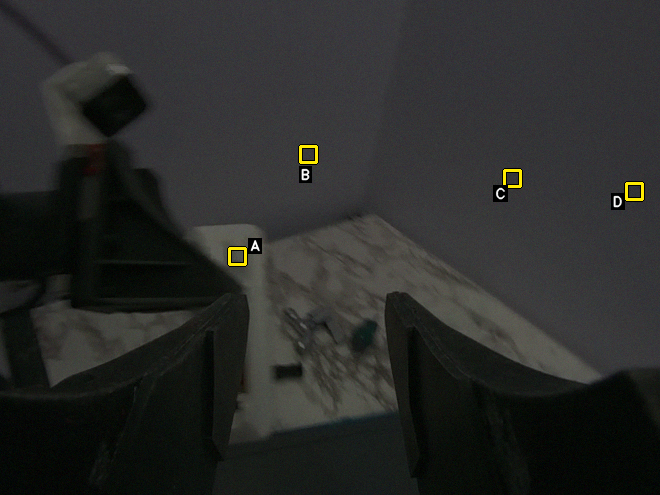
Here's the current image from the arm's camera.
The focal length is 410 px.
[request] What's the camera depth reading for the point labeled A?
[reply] 250 millimeters from the camera.
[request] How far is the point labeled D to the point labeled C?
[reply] ~190 millimeters
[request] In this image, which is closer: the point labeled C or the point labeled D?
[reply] The point labeled D, it seems.
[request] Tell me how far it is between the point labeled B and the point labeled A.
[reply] The distance is about 595 millimeters.
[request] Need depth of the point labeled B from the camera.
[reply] 812 millimeters.
